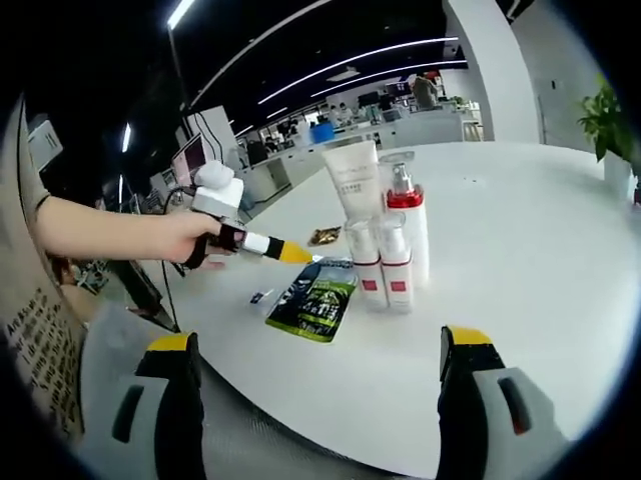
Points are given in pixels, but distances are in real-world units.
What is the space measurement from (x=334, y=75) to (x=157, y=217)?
5.835 metres

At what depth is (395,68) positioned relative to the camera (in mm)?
3682

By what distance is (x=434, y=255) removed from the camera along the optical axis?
28.5 centimetres

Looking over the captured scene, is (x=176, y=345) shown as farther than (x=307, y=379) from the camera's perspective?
No

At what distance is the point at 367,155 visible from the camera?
19.6cm

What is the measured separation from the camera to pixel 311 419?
0.150 metres

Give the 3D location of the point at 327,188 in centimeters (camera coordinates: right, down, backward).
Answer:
(2.8, -18.3, -74.7)

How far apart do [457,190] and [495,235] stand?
0.660 ft

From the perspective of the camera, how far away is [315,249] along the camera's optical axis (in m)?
0.419

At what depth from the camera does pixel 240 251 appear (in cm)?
26.8

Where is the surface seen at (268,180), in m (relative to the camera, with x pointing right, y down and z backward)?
(-0.897, -1.046, -3.597)

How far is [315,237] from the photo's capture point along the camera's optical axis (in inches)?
18.10

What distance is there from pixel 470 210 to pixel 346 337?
337 millimetres

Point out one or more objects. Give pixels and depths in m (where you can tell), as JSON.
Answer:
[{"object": "white tube", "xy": [355, 185], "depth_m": 0.217}, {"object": "round white table", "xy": [521, 240]}, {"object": "dark green sachet", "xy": [313, 300], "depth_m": 0.295}, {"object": "potted plant", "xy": [606, 125]}, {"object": "gold sachet", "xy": [323, 236], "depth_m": 0.452}, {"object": "red-capped pump bottle", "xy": [410, 225], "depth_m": 0.199}]

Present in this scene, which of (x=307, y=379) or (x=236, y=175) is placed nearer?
(x=307, y=379)

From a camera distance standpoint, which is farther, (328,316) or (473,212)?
(473,212)

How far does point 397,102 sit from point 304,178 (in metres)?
2.935

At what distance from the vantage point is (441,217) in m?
0.357
